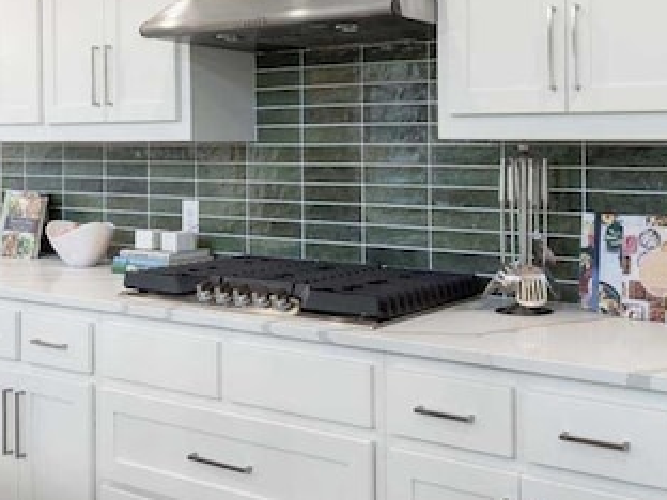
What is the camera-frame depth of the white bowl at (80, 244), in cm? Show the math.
Edges: (45, 235), (114, 235)
True size parallel to the image plane ≈ 24.9 cm
Size in pixels = 114 − 45 = 69 px
Focal length ≈ 900 px
Distance = focal length × true size / size in pixels = 900 × 24.9 / 69 = 324.8 cm
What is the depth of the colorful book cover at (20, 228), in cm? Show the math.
Edges: (23, 190), (23, 258)
True size parallel to the image plane ≈ 26.7 cm
Size in pixels = 258 − 190 = 68 px
Distance = focal length × true size / size in pixels = 900 × 26.7 / 68 = 353.4 cm
